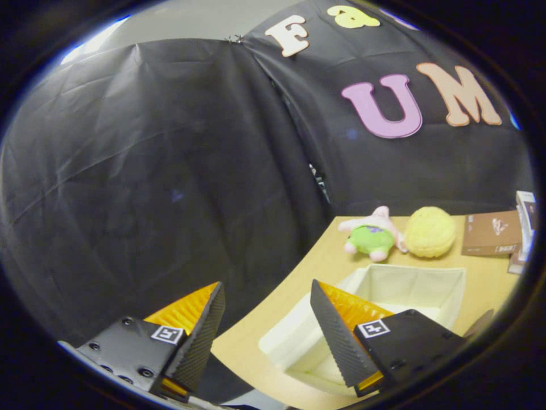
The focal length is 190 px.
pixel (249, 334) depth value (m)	0.400
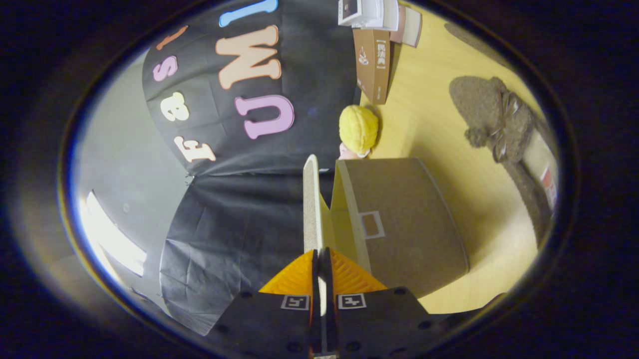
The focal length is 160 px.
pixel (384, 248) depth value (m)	0.157
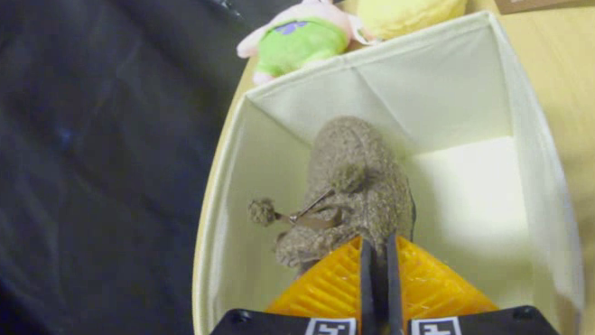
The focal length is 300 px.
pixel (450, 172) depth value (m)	0.250
